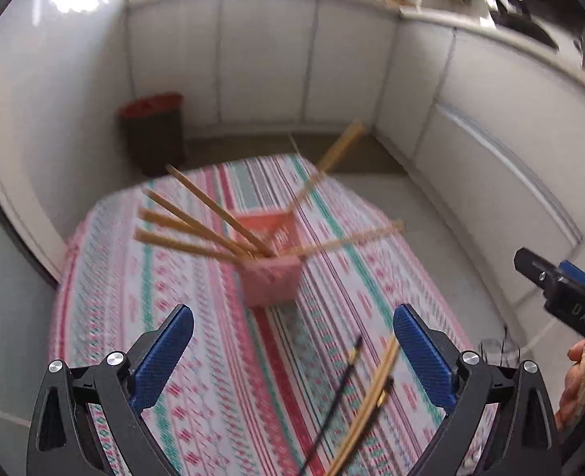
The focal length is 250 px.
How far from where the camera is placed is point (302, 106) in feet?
3.427

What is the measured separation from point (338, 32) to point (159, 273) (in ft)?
3.606

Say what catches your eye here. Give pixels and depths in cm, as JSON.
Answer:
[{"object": "black chopstick", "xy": [337, 399], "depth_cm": 23.0}, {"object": "tablecloth", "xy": [199, 378], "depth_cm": 23.2}, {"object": "pink holder", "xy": [271, 275], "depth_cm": 23.8}, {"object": "red-rimmed brown bin", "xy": [155, 133], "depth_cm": 72.2}]

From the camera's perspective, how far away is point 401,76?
858 millimetres

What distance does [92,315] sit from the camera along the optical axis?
252 mm

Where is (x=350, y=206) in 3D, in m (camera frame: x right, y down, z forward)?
(0.110, -0.060, 0.457)

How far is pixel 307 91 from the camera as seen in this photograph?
38.83 inches

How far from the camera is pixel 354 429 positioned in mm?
204

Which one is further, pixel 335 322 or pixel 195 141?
pixel 195 141

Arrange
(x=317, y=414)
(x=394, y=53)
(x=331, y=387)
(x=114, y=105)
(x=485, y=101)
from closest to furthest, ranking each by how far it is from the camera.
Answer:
(x=317, y=414) < (x=331, y=387) < (x=485, y=101) < (x=114, y=105) < (x=394, y=53)

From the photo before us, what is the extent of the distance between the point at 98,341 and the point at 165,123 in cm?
75.3

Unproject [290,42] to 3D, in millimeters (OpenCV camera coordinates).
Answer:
(-10, -804, 786)

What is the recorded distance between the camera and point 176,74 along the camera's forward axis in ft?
2.560

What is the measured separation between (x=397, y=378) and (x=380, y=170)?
0.941m

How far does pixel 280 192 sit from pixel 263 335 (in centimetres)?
26.0

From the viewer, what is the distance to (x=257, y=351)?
0.865 ft

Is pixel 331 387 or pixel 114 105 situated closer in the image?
pixel 331 387

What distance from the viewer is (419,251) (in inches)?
28.80
